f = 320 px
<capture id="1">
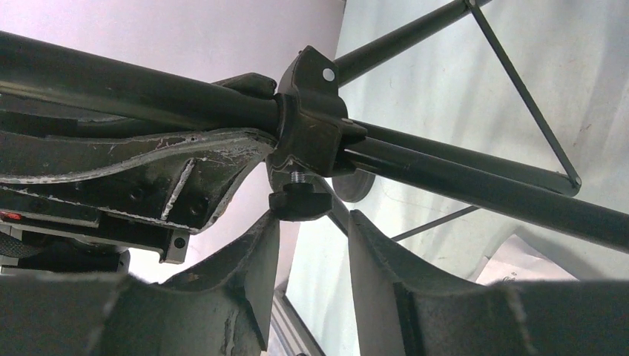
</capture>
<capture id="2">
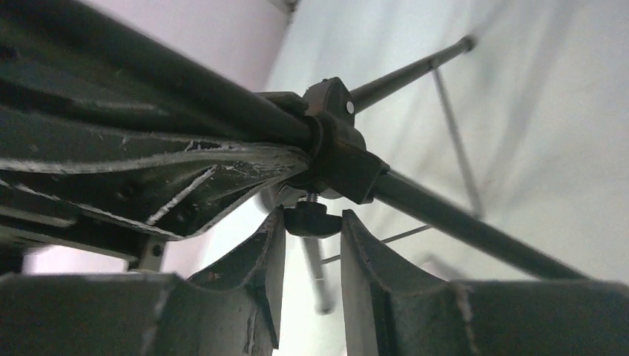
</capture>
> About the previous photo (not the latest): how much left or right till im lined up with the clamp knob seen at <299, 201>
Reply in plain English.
The off-center distance of the clamp knob seen at <299, 201> from the gripper centerline is 0.006 meters left.
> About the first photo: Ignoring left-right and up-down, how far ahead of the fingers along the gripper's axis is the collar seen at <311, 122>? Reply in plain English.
Along where the gripper points, the separation between its tips and the collar seen at <311, 122> is 0.012 meters.
